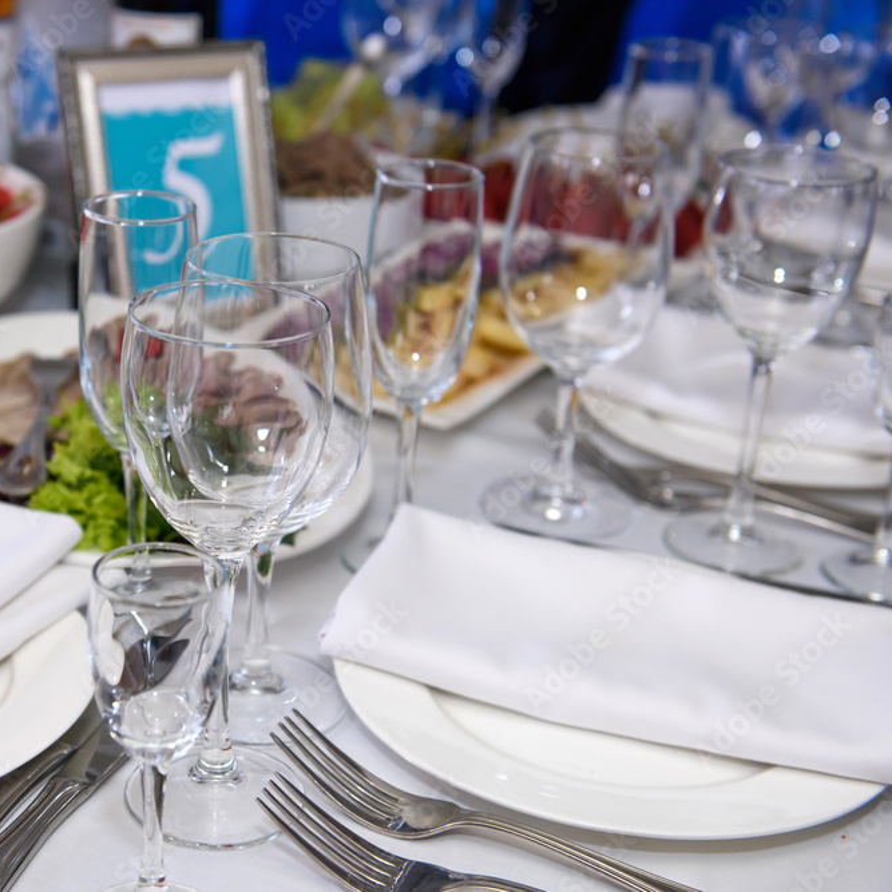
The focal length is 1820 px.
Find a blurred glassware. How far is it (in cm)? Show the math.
Location: (773, 306)
Endpoints: (725, 567), (801, 146)
Apparent size = √((801 - 725)² + (567 - 146)²) = 428 px
Actual size ≈ 20.6 cm
Distance from the camera = focal length · actual size / apparent size = 1820 · 20.6 / 428 = 87.6 cm
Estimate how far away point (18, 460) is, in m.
0.876
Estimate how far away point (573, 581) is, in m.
0.799
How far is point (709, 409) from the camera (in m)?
0.991
